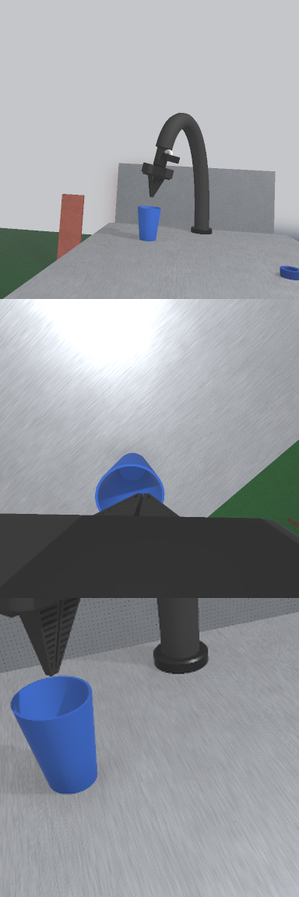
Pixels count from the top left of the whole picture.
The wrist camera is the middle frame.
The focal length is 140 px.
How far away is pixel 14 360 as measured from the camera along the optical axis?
9.29 inches

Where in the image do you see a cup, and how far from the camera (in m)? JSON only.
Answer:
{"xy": [128, 482], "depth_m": 0.281}

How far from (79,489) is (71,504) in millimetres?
38

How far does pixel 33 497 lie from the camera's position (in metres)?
0.282

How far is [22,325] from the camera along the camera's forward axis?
0.749ft

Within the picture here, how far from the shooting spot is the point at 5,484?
10.73 inches

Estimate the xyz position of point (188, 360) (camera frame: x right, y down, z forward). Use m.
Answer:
(0.071, -0.160, 0.260)

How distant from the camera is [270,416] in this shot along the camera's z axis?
0.295 meters

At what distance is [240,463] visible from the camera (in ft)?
1.017

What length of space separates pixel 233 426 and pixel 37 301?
1.295 ft

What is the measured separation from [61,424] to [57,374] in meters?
0.083

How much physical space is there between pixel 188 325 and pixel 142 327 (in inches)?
3.11

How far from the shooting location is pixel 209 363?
264 mm

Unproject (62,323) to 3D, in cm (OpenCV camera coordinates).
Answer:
(-13.9, -20.0, 23.2)

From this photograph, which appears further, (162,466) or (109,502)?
(162,466)

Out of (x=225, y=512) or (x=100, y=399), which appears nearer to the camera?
(x=100, y=399)

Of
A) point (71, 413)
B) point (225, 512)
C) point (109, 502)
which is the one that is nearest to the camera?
point (109, 502)

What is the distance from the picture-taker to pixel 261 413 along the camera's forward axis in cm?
29.2
